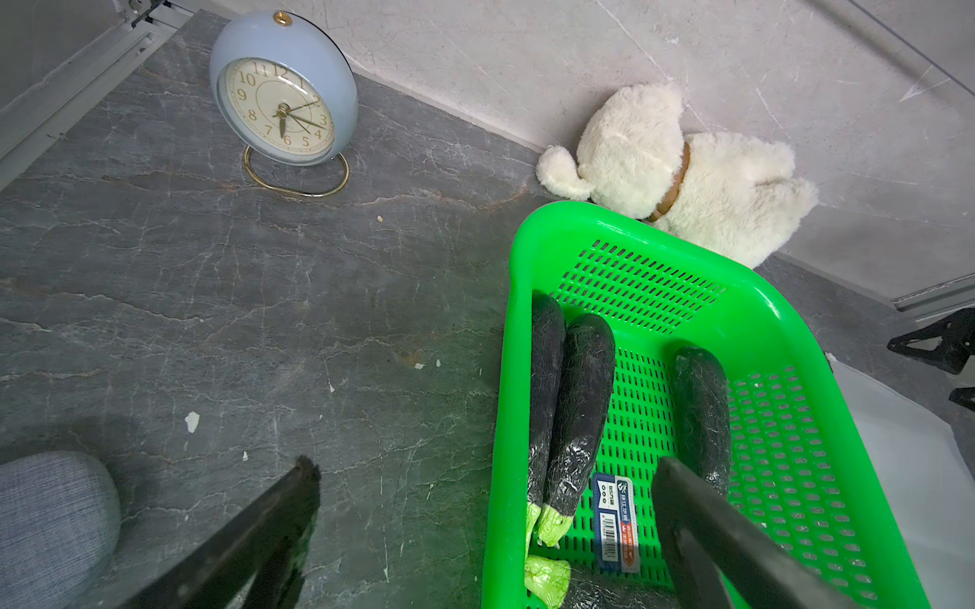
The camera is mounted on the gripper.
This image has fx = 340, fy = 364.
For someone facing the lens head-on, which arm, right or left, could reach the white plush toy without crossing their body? Left
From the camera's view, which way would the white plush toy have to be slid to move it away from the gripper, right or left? Right
